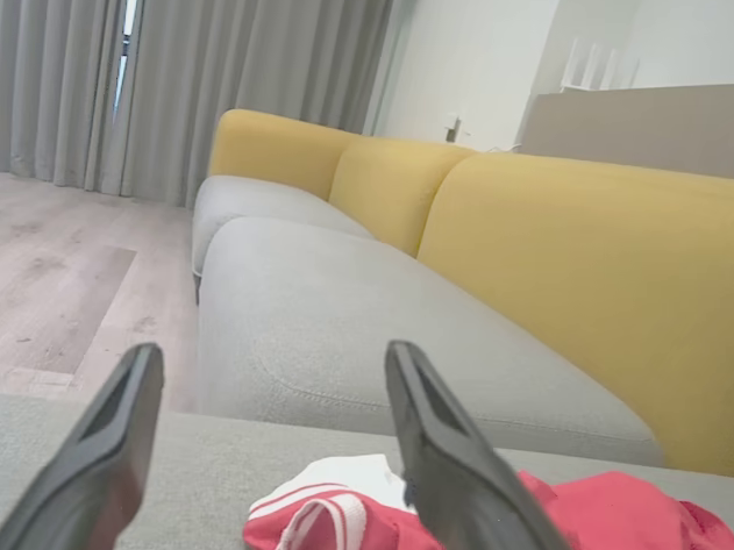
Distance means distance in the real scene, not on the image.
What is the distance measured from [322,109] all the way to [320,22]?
492 millimetres

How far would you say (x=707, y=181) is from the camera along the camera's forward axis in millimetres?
976

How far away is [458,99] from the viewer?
243.5 centimetres

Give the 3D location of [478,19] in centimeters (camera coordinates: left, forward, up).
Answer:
(-43.0, 241.5, 101.0)

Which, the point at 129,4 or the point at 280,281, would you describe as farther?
the point at 129,4

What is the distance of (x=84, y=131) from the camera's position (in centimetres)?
319.8

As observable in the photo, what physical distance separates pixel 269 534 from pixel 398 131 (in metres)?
2.94

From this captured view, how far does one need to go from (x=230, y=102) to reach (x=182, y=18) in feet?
1.77

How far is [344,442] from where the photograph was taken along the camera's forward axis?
43.5 centimetres

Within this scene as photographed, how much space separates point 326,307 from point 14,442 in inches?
21.48

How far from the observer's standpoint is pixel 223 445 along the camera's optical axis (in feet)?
1.24

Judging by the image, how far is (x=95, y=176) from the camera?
328.2 cm

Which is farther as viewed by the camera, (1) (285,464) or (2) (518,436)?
(2) (518,436)

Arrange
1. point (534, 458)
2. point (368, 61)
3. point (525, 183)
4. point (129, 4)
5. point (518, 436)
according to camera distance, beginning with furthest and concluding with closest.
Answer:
point (368, 61), point (129, 4), point (525, 183), point (518, 436), point (534, 458)

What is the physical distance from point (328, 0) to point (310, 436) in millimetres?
3484

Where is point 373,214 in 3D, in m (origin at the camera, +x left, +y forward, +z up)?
(-0.020, 2.122, 0.217)

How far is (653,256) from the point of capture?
0.94 m

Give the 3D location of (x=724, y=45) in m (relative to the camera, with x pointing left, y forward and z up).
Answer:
(-0.904, 1.633, 0.584)

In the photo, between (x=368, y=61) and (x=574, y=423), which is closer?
(x=574, y=423)

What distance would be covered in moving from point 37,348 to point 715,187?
1316mm

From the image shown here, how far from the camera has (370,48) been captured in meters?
3.60

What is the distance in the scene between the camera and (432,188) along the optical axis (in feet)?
5.81

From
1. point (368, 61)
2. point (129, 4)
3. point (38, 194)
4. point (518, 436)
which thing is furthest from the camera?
point (368, 61)
